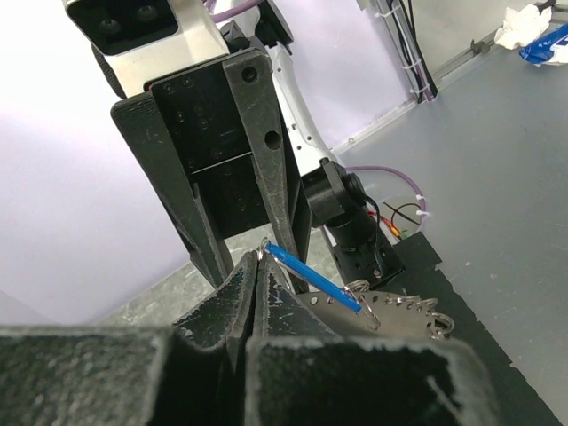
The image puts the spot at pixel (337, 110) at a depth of 0.783 m.
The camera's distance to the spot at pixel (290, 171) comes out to 0.205 m.
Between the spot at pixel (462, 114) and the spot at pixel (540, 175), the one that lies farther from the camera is the spot at pixel (462, 114).
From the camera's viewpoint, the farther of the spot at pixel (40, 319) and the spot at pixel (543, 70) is the spot at pixel (40, 319).
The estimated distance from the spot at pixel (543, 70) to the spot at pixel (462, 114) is 0.135 m.
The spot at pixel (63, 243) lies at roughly 0.826 m from the camera.
